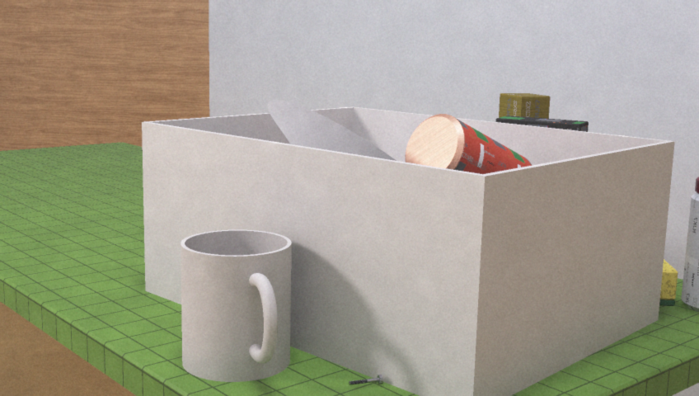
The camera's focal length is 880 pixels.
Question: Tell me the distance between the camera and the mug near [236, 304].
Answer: 65.2 cm

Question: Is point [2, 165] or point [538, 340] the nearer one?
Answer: point [538, 340]

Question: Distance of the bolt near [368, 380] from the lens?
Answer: 66.1 cm

